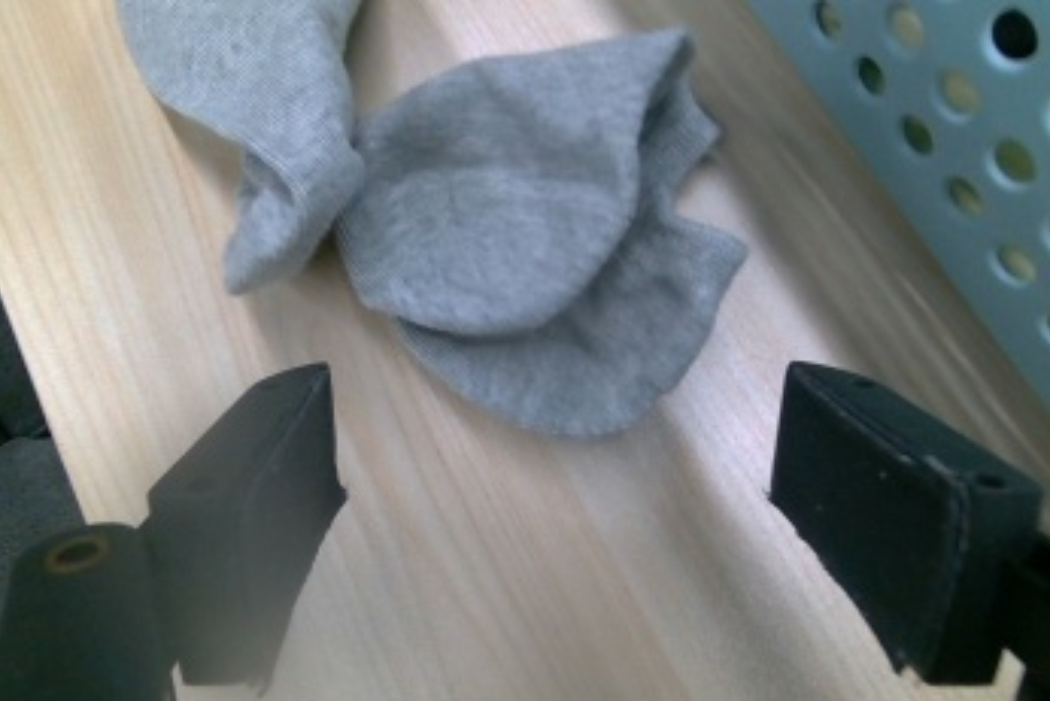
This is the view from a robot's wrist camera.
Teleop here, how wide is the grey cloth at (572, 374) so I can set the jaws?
~6.5cm
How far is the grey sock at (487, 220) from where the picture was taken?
~14.4cm
